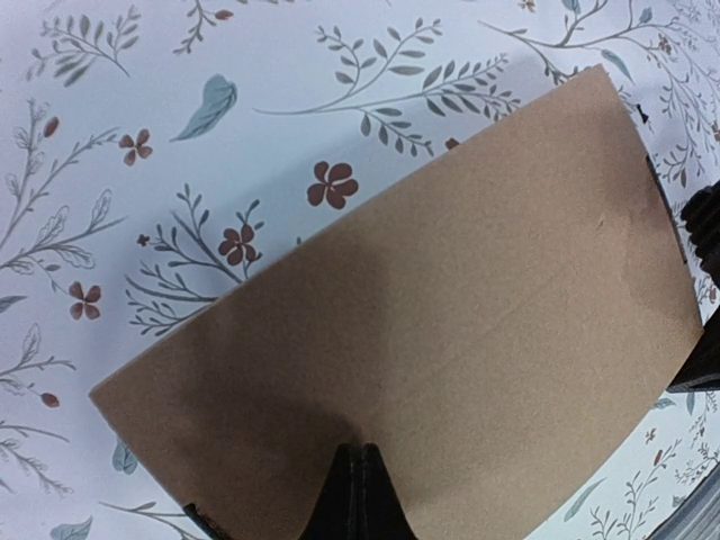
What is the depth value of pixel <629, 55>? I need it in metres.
around 0.156 metres
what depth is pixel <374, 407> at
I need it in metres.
around 0.095 metres
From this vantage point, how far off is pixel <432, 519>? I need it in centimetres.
around 9.8 centimetres
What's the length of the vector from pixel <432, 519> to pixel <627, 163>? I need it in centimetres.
around 13.9 centimetres
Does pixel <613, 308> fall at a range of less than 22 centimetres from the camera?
yep
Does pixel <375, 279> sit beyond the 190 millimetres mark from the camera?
nope
